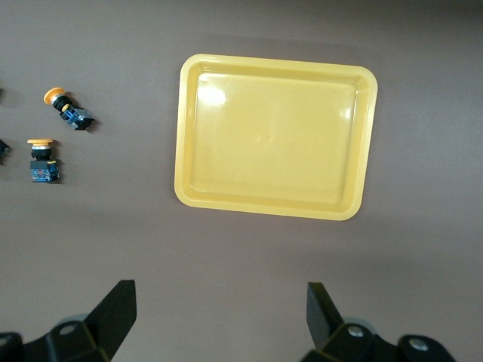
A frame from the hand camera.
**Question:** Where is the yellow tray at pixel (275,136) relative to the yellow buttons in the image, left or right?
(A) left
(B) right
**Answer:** B

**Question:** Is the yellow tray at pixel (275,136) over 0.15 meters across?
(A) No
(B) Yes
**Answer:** B

